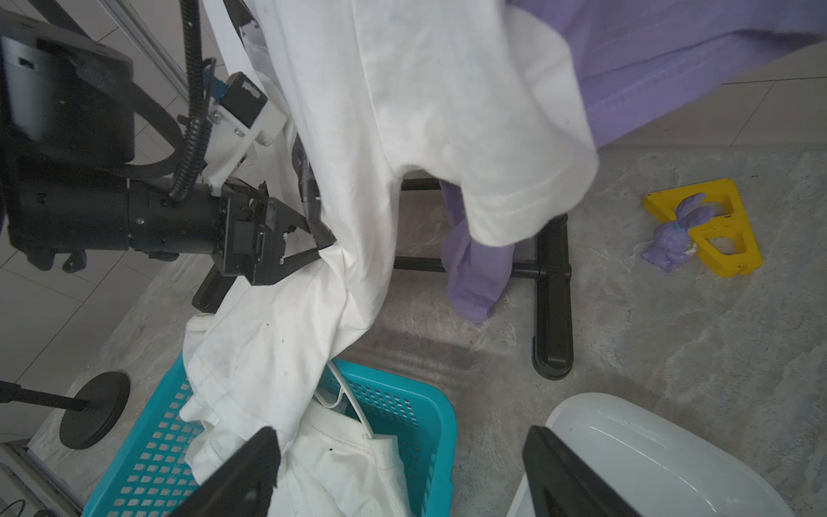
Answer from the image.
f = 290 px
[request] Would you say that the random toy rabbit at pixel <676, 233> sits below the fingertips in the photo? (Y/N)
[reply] N
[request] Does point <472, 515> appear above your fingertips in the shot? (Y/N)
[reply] N
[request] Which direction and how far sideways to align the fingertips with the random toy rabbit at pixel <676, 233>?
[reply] right: 0.306 meters
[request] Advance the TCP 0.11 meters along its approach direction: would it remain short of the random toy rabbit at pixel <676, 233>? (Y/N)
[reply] Y
